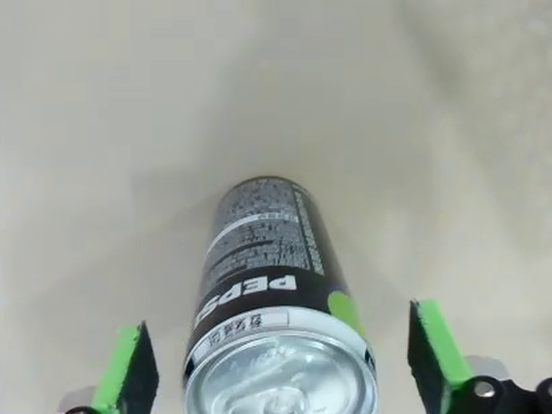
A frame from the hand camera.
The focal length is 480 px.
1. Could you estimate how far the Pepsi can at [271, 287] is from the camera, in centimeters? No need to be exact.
Its depth is about 13cm.
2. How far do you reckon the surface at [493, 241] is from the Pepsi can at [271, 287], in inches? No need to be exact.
I'd say 8in.
